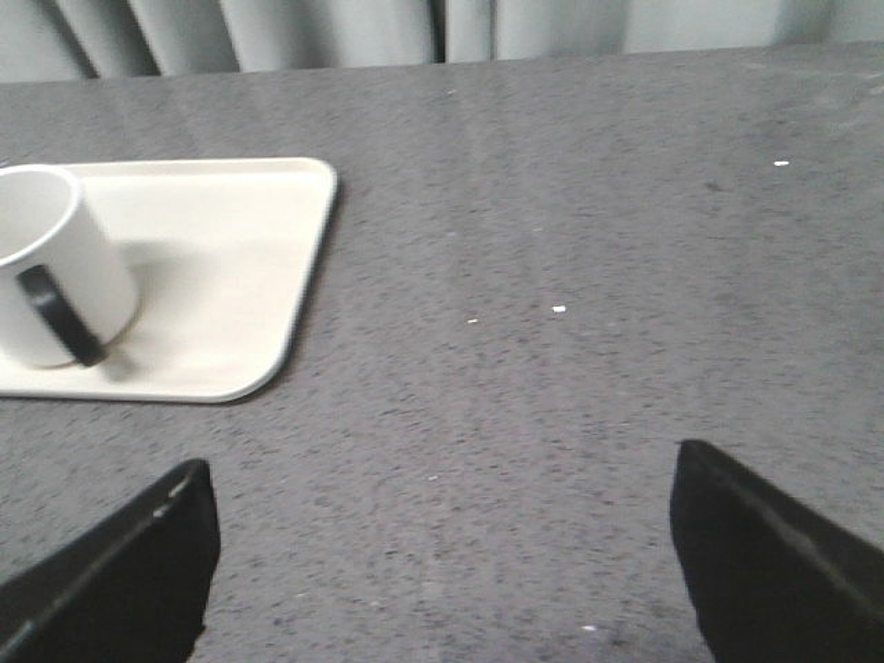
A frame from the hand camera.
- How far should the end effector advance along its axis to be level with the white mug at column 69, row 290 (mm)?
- About 262 millimeters.
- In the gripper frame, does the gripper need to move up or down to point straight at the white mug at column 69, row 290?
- Down.
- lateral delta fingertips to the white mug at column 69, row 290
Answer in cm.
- Left by 20.9 centimeters.
